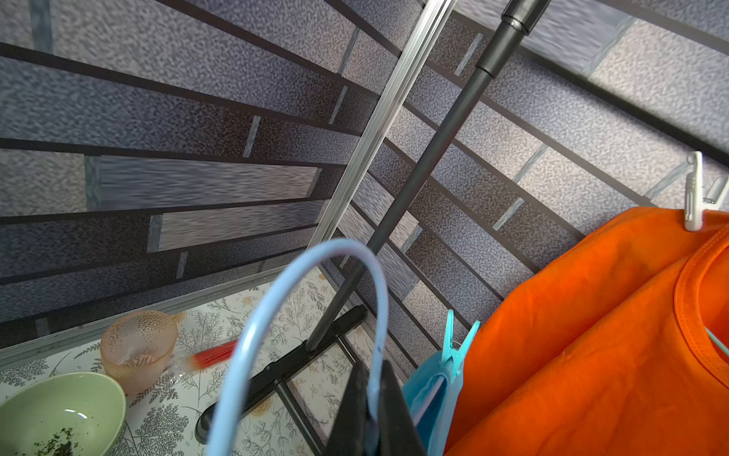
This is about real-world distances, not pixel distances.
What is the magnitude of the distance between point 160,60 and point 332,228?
0.51m

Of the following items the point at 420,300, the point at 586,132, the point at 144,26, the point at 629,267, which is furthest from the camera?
the point at 420,300

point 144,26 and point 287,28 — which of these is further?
point 287,28

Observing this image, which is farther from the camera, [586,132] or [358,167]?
[358,167]

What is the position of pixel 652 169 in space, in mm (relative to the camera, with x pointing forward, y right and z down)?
(365, 406, -77)

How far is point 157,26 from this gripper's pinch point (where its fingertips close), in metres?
0.36

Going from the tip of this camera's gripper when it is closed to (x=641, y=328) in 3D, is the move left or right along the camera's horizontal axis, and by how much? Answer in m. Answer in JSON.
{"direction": "right", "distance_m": 0.271}

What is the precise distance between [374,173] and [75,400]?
0.59 m

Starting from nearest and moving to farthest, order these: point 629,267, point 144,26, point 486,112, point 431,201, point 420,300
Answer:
point 144,26 < point 629,267 < point 486,112 < point 431,201 < point 420,300

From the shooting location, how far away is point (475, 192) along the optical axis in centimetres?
50.3

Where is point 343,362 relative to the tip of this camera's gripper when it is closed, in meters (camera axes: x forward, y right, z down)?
(0.471, -0.054, 0.231)

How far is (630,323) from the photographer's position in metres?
0.26

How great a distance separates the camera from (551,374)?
30.7cm

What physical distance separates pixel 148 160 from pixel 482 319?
61.4 cm

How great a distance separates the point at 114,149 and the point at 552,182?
2.049 feet

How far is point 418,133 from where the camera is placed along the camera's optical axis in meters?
0.55

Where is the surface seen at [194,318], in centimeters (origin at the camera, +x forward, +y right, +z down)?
(48.1, -32.8, 16.1)

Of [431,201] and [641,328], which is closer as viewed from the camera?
[641,328]

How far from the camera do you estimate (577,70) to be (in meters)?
0.40

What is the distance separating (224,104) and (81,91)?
135 millimetres

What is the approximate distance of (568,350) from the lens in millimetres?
304

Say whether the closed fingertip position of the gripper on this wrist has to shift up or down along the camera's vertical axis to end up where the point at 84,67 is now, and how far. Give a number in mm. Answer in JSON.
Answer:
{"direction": "up", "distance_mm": 193}

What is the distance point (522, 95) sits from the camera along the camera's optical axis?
1.441 feet

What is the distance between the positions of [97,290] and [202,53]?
1.267 ft

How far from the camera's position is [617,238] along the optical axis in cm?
32.5

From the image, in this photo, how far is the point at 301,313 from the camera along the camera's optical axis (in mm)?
603

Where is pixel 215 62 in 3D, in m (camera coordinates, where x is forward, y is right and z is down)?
(0.310, -0.186, -0.187)
